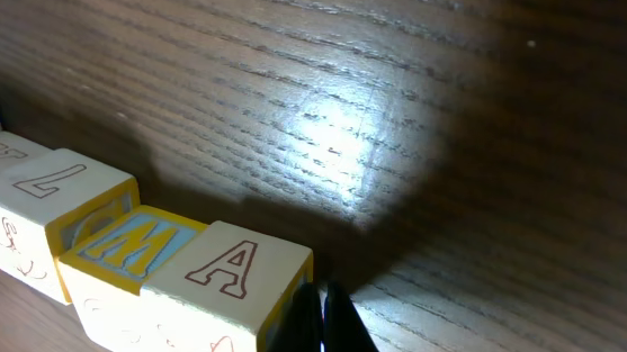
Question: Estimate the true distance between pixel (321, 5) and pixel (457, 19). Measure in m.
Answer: 0.024 m.

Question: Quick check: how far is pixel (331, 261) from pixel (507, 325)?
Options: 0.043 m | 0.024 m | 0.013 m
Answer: 0.043 m

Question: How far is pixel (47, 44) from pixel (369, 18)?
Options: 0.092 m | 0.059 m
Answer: 0.092 m

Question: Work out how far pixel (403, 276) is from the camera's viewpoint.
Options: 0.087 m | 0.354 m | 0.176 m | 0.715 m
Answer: 0.087 m

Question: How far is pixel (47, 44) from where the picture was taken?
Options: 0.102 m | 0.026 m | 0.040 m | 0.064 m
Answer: 0.102 m

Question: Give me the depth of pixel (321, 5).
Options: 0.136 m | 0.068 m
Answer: 0.068 m

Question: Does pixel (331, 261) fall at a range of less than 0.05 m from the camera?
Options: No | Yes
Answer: No

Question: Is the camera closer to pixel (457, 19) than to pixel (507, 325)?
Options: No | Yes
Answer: Yes

